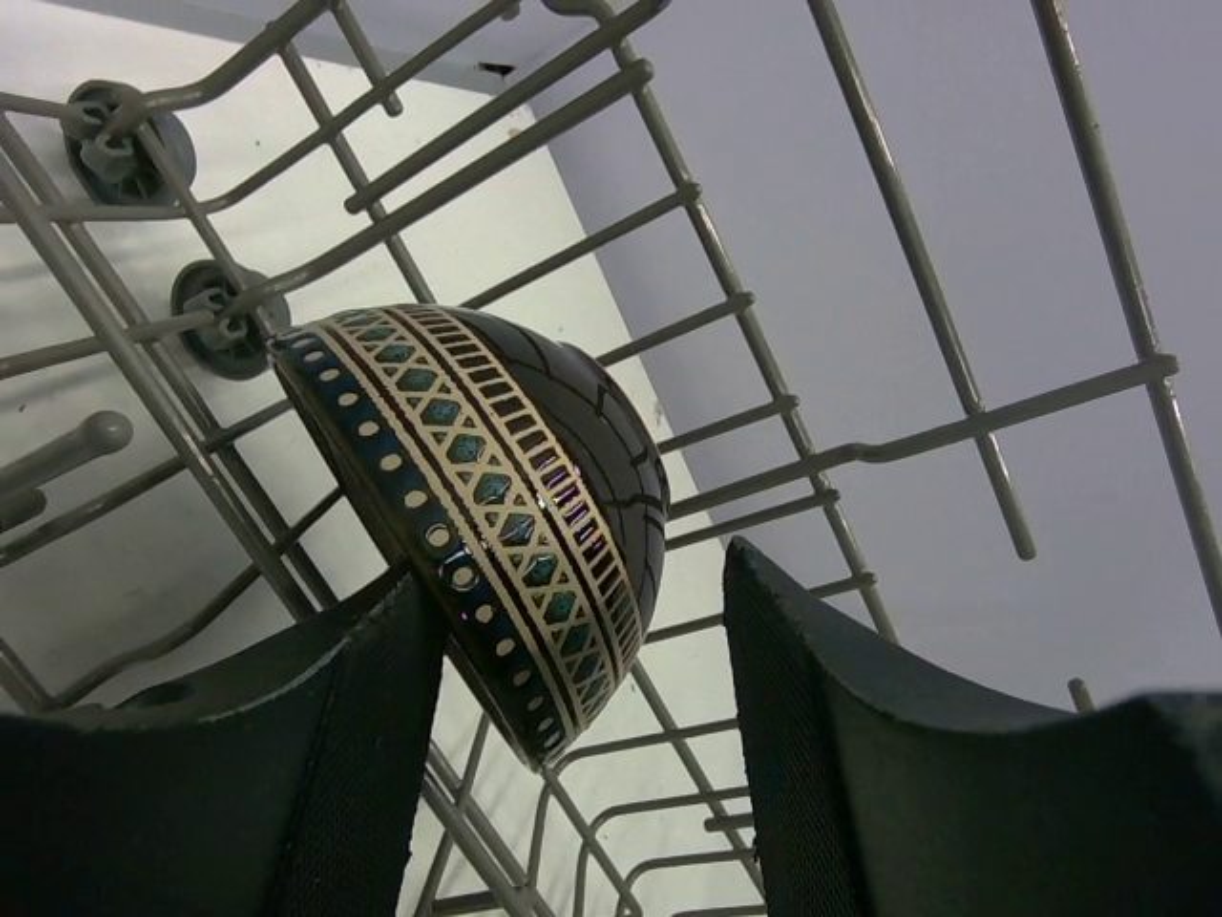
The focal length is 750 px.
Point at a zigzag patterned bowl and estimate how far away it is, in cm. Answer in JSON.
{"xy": [485, 449], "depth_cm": 12.6}
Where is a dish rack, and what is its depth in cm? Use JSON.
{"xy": [128, 151], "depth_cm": 19.8}
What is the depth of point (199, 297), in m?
0.207
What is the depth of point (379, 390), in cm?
12.6
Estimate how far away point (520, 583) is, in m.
0.121
